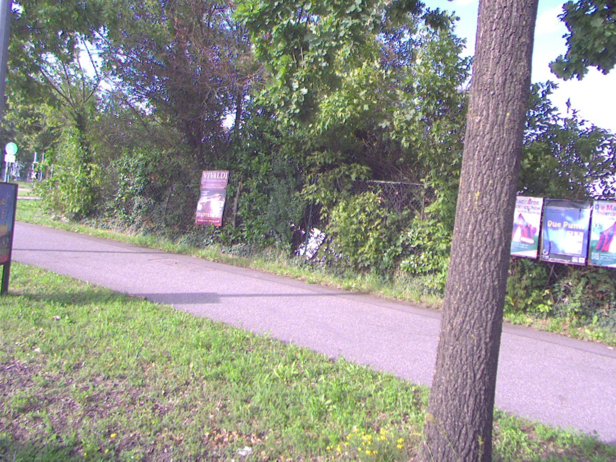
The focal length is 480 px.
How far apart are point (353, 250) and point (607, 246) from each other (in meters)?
3.88

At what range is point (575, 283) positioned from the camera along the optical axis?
6.38 metres

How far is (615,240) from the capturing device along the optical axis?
6186 millimetres

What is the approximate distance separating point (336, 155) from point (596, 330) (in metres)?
5.03

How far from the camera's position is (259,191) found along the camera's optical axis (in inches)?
400

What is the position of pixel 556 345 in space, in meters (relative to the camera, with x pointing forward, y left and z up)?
(5.56, -3.00, -1.32)

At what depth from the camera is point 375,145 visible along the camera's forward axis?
1002 cm

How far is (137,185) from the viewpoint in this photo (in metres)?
12.4

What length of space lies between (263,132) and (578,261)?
258 inches

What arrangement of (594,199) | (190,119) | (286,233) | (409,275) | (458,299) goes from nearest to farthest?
(594,199), (458,299), (409,275), (286,233), (190,119)

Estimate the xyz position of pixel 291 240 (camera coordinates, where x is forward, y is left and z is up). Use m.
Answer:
(9.44, 0.32, -0.18)

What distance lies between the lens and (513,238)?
7.03 feet

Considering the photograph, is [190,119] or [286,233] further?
[190,119]

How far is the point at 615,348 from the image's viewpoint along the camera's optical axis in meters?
5.55

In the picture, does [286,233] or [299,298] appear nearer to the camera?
[299,298]

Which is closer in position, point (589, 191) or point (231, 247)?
point (589, 191)

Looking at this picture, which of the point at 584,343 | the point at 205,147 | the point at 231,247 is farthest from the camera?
the point at 205,147

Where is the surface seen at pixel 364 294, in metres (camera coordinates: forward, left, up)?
(7.79, -0.93, -0.99)

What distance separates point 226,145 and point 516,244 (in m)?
10.3

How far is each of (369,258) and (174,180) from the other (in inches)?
231

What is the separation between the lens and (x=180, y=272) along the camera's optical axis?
8.38m

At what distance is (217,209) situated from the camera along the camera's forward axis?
1072cm

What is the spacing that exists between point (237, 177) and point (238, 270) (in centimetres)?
250
